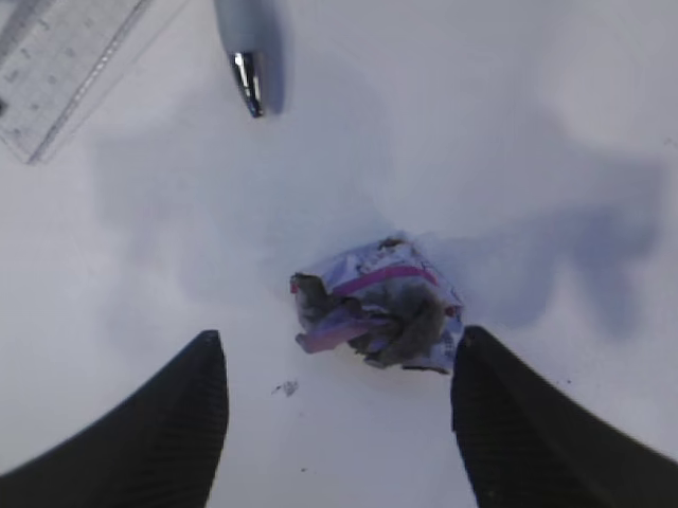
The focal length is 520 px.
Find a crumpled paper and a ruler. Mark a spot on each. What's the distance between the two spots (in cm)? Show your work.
Crumpled paper: pixel (376, 307), depth ≈ 12.7 cm
Ruler: pixel (66, 66), depth ≈ 14.4 cm
Difference in the image plane ≈ 10.6 cm
Depth difference = 14.4 − 12.7 = 1.7 cm
Total distance = √(difference in the image plane² + depth difference²) = √(10.6² + 1.7²) = 10.7 cm
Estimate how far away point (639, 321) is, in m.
0.141
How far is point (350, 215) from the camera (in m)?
0.145
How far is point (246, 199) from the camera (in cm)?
14.7
